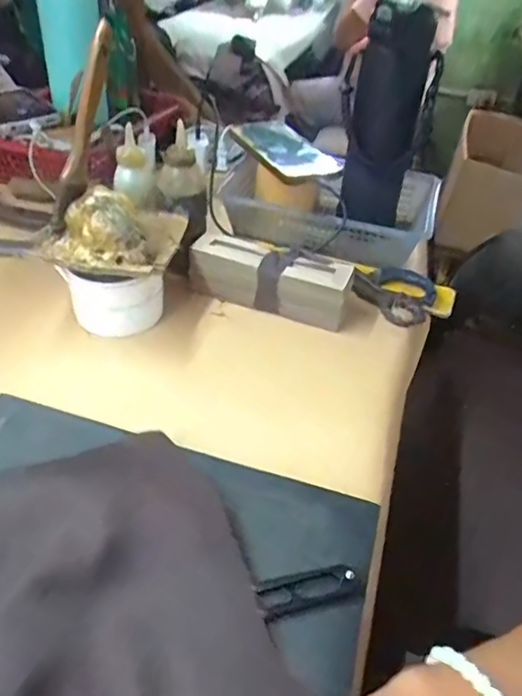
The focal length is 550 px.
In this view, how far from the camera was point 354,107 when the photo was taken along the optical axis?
60.1 cm

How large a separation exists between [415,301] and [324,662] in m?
0.374

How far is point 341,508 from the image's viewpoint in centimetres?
35.9

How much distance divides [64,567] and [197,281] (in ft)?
1.048

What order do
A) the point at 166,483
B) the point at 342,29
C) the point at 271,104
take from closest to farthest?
the point at 166,483
the point at 271,104
the point at 342,29

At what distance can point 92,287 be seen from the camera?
491mm

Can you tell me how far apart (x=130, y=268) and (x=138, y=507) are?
20.2 centimetres

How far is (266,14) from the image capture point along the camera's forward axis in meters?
2.082

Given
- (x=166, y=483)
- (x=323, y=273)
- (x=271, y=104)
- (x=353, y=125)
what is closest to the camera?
(x=166, y=483)

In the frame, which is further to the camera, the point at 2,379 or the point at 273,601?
the point at 2,379

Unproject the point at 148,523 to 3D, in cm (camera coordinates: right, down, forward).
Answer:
(-6.6, 10.3, 32.2)

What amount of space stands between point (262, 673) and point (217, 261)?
1.186 feet

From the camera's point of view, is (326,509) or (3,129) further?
(3,129)

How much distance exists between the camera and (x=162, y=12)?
2300 mm

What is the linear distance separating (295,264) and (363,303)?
8.8 cm

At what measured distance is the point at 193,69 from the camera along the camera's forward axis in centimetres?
141.1

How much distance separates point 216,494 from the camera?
34.7 centimetres

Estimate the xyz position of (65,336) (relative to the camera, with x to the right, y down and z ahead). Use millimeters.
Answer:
(-187, -11, 524)

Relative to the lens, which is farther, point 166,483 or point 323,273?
point 323,273

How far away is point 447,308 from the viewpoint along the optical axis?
571mm

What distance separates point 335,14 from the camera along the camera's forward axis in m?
1.737

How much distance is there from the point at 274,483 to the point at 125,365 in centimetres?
20.8

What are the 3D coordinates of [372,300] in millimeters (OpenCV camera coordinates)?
(117, -50, 576)
